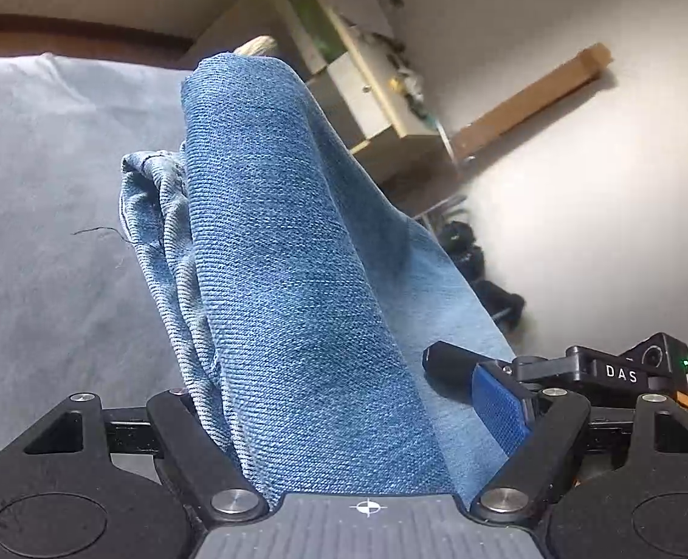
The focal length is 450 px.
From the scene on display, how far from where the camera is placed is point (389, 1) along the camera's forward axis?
149.8cm

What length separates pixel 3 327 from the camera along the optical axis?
386 millimetres

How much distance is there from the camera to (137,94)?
26.33 inches

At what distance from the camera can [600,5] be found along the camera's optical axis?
3.967 feet

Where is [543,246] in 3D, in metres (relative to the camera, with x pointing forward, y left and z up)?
(1.574, -0.748, 0.121)

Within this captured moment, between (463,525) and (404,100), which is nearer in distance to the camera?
(463,525)

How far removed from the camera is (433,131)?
1418 millimetres

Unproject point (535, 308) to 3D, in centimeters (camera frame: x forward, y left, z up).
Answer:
(164.9, -74.4, -11.8)

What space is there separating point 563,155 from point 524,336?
72.8 cm

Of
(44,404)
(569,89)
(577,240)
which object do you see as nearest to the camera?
(44,404)

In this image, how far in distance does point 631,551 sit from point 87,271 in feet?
1.916

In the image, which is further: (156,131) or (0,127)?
(156,131)

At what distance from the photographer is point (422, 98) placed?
4.670ft

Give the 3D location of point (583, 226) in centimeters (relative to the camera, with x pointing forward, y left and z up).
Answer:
(148.9, -88.0, 18.9)

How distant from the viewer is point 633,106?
4.144 ft

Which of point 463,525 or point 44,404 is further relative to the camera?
point 44,404

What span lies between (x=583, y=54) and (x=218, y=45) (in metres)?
1.363

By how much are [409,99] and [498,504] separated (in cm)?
144.7

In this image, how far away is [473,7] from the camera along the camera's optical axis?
1.406 m

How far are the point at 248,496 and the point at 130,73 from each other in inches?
31.78

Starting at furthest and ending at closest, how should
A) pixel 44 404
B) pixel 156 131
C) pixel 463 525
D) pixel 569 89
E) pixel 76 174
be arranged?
1. pixel 569 89
2. pixel 156 131
3. pixel 76 174
4. pixel 44 404
5. pixel 463 525

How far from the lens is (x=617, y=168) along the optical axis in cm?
135.4

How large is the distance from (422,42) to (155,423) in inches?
68.23
